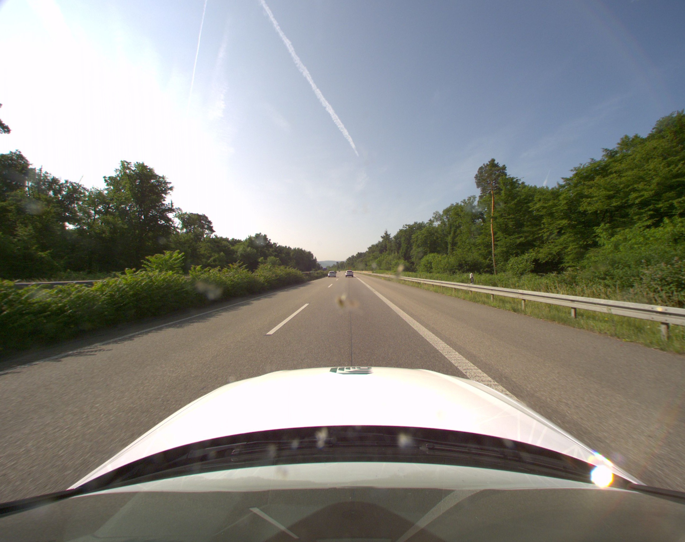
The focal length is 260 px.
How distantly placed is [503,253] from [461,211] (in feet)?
47.0

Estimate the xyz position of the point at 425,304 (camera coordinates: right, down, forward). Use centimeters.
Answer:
(340, 151, 1122)

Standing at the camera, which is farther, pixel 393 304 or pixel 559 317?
pixel 393 304

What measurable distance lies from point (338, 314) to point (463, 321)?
402 cm

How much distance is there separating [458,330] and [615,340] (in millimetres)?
2985

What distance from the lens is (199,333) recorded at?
21.7ft

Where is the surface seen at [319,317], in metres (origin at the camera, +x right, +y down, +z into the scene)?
(-0.91, 1.55, 8.33)

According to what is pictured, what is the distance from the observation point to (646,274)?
26.7 ft

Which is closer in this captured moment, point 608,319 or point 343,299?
point 608,319

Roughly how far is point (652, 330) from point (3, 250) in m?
44.4

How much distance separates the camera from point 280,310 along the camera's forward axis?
33.3 feet

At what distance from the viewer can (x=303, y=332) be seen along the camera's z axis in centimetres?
638

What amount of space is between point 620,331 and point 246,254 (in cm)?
8194

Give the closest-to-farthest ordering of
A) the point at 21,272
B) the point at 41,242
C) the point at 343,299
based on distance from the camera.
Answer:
the point at 343,299, the point at 21,272, the point at 41,242

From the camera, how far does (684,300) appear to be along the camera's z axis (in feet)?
24.1

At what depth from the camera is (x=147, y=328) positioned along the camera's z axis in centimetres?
729

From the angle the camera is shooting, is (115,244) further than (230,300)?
Yes

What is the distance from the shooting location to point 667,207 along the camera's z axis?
74.4ft

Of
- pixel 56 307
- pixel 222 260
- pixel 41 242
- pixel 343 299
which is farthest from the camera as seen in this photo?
pixel 222 260

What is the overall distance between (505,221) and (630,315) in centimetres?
3914

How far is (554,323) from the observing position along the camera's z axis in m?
7.06

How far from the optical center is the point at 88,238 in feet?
129

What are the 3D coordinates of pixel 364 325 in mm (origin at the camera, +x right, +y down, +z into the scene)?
(467, 1535, 7092)
